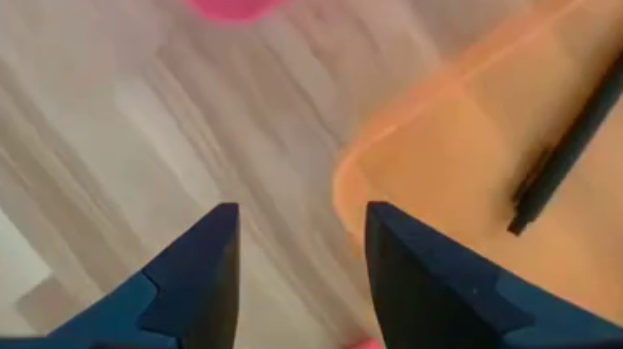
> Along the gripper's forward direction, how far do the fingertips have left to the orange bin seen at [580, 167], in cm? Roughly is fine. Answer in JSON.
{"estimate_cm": 13}
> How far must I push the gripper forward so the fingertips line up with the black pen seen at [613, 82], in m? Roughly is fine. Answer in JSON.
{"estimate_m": 0.13}
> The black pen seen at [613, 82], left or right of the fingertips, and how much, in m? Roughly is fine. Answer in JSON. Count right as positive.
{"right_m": 0.15}
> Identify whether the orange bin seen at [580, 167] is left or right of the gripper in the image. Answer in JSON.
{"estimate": "right"}
